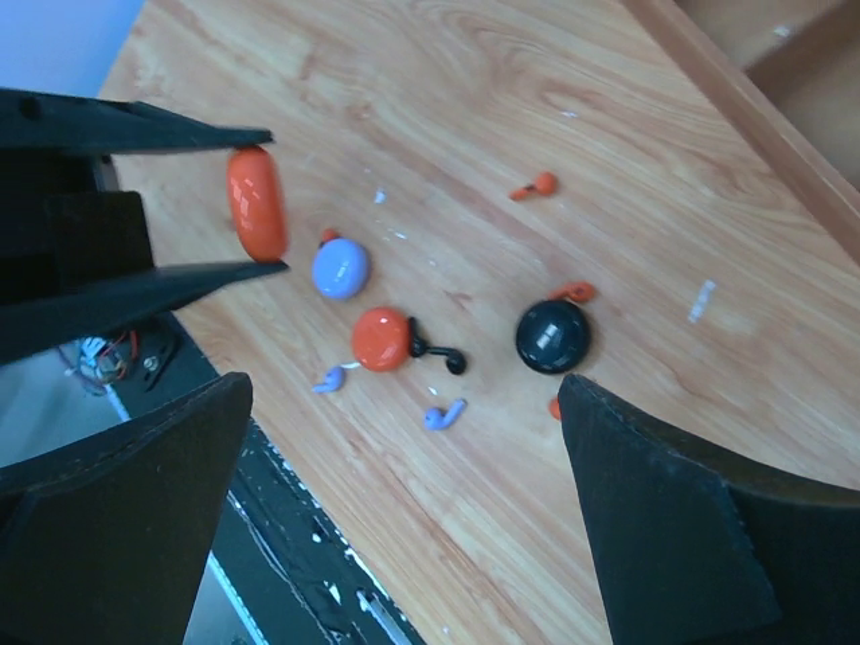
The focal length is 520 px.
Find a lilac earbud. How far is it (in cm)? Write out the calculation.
Location: (437, 419)
Opposite edges: (425, 423), (464, 409)
Apparent size = sqrt((464 - 425)**2 + (423 - 409)**2) = 41 px
Real size ~ 3.0 cm
Distance = focal length * real size / apparent size = 520 * 3.0 / 41 = 38.0 cm
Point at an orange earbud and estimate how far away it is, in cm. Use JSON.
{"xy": [544, 184], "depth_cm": 35.4}
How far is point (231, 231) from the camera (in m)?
0.515
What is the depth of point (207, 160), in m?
0.548
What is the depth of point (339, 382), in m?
0.421
